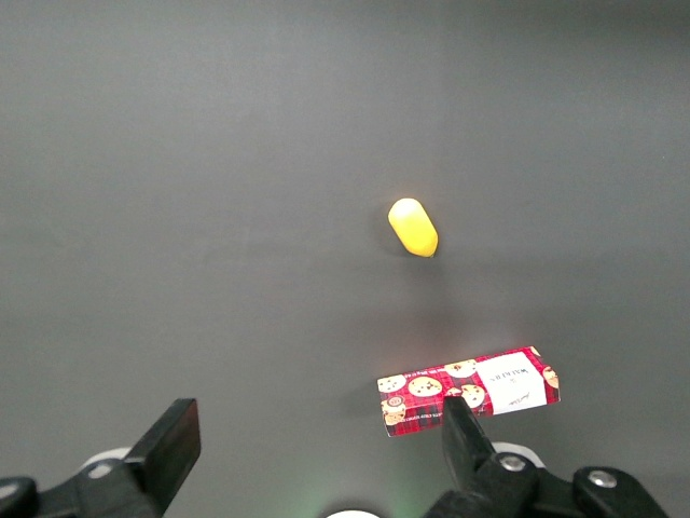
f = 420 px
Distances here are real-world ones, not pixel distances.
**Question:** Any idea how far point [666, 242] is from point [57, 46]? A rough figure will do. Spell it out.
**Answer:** Eighty-five centimetres

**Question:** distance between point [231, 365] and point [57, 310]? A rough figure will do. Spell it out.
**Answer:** Twenty-six centimetres

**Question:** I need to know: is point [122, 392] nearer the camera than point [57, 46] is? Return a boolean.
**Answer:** False

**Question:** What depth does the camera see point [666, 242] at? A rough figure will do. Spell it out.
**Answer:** Fifty-nine centimetres

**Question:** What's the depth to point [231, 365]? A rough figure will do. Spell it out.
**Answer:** Sixty-two centimetres

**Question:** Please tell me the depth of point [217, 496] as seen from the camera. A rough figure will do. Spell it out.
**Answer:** Sixty-eight centimetres

